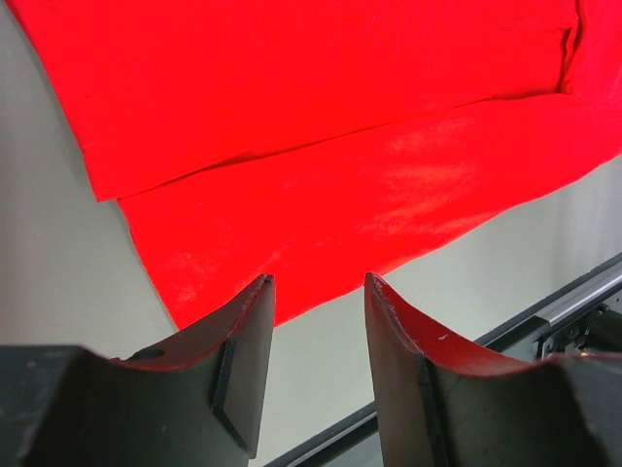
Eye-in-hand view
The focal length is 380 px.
- need to line the fingers up with the shirt seen at column 340, row 146, which way, left or right?
- Right.
- Estimate how much forward motion is left before the fingertips come level with the shirt seen at column 340, row 146.
- 12.8 cm.
